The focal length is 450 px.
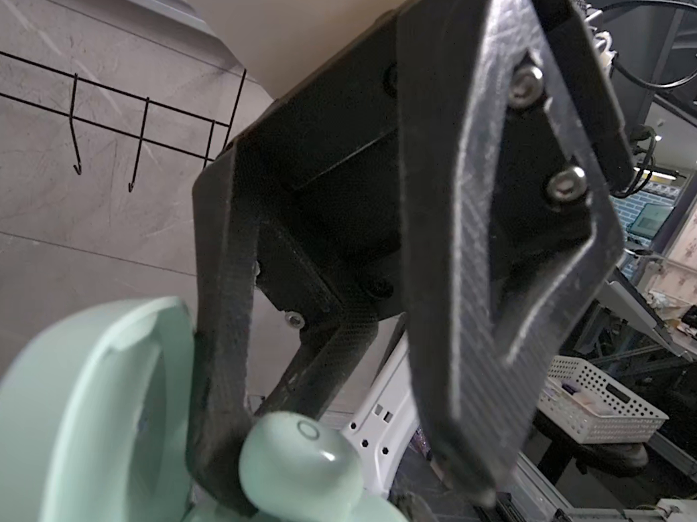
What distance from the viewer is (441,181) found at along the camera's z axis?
6.9 cm

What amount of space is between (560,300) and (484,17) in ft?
0.16

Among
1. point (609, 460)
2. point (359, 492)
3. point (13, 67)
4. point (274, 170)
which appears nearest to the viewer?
point (359, 492)

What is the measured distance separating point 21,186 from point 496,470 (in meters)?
0.60

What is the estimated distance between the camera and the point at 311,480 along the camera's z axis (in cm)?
7.5

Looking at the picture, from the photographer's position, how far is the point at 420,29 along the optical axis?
0.09 metres

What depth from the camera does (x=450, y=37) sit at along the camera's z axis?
81mm

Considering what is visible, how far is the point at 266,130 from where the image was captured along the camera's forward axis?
0.382 feet

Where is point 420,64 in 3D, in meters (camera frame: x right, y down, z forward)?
(0.012, -0.033, 0.083)

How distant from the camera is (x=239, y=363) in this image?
88 mm

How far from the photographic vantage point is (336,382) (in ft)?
0.39

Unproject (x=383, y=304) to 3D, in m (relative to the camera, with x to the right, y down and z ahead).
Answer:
(0.010, 0.013, 0.143)

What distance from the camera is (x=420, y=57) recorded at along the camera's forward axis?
84 millimetres

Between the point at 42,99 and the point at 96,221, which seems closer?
the point at 42,99

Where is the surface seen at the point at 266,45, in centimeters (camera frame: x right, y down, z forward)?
(-2.1, -4.9, 10.9)

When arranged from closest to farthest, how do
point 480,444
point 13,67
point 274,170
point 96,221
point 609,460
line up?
point 480,444
point 274,170
point 13,67
point 96,221
point 609,460

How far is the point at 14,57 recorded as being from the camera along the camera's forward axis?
44.3 cm

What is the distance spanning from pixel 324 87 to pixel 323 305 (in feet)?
0.18

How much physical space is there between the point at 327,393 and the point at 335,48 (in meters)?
0.08

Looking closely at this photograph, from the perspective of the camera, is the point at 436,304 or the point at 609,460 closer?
the point at 436,304

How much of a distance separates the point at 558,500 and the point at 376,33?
0.88m

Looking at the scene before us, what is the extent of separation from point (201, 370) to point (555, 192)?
80mm

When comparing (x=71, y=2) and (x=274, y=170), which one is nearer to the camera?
(x=274, y=170)
